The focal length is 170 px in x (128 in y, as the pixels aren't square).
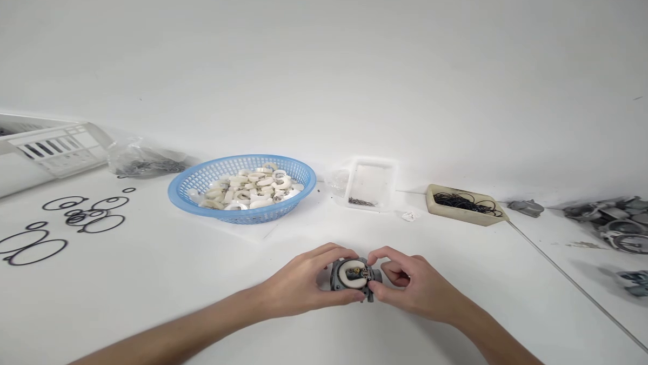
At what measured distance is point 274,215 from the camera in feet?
1.18

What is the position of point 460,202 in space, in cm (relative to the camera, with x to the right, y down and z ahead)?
(37.5, 7.1, 44.2)

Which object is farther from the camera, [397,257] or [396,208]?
[396,208]

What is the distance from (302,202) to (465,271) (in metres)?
0.39

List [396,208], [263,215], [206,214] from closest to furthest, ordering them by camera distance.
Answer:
[206,214]
[263,215]
[396,208]

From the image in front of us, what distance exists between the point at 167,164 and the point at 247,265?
1.538ft

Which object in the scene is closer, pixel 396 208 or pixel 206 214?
pixel 206 214

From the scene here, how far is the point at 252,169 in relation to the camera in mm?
499

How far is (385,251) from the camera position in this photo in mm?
230

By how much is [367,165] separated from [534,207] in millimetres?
515

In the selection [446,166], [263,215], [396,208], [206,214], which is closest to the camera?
[206,214]

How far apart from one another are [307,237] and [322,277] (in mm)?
99

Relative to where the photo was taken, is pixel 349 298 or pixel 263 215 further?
pixel 263 215

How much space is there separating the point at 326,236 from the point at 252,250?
0.14 m

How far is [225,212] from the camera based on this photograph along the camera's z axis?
0.30 meters

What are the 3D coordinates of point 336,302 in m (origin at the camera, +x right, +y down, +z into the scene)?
(0.016, 0.193, 0.201)

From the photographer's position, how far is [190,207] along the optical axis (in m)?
0.30

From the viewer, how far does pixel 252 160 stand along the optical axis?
0.49 m

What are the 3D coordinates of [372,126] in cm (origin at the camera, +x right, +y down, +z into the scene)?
(32.6, -48.7, 112.5)

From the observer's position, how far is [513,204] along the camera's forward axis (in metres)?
0.48

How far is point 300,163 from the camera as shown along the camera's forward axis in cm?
46.2

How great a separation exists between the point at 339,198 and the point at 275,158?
9.23 inches

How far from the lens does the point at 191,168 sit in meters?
0.40
